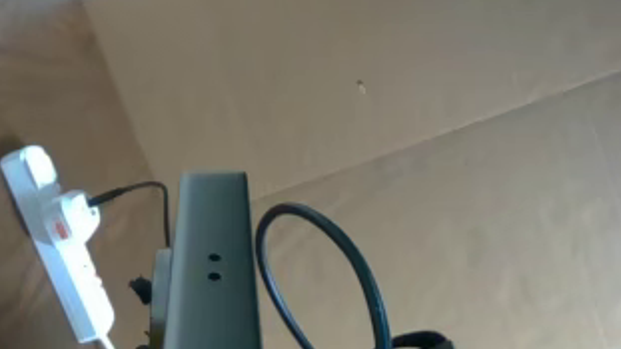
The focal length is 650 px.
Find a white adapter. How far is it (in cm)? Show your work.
Location: (58, 216)
Endpoints: (29, 147), (110, 325)
Size in pixels = √((110 − 29)² + (325 − 147)²) = 196 px
True size ≈ 20.3 cm
Depth = focal length × true size ÷ size in pixels = 650 × 20.3 ÷ 196 = 67.3 cm
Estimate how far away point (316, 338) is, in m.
1.06
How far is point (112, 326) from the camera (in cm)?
74.2
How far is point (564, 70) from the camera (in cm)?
91.7
